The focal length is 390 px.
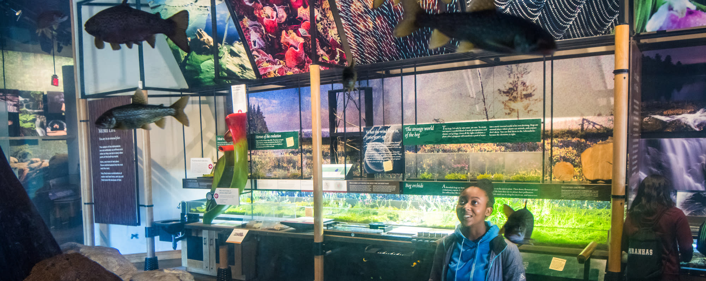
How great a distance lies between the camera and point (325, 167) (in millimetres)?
3893

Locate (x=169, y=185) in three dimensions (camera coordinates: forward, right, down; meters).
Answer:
(5.95, -2.81, 0.70)

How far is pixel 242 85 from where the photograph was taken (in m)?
3.73

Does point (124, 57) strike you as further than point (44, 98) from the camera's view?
Yes

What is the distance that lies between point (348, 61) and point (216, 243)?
2980 millimetres

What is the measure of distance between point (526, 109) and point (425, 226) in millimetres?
1415

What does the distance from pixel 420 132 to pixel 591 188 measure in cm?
126

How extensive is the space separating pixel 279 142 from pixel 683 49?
3398mm

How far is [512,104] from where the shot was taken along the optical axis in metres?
3.61

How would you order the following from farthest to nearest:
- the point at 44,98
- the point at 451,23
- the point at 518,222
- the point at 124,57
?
the point at 124,57
the point at 518,222
the point at 44,98
the point at 451,23

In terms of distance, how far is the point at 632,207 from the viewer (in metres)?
2.44

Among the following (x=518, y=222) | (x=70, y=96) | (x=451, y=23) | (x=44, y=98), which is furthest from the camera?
(x=70, y=96)

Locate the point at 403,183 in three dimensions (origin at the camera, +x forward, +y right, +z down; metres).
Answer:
(3.36, 0.43, 0.37)

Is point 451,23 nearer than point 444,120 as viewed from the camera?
Yes

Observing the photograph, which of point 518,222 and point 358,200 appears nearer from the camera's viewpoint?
point 518,222

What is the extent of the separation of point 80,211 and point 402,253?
2544mm

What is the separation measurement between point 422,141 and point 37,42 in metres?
2.62

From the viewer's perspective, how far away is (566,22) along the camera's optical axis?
2471mm

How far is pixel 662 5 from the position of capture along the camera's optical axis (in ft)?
7.98

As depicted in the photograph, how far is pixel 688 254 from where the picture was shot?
243 cm

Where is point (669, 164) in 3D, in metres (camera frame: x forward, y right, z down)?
(3.03, 2.46, 0.19)

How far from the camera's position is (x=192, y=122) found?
6059 millimetres

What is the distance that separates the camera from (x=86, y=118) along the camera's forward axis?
14.4 ft
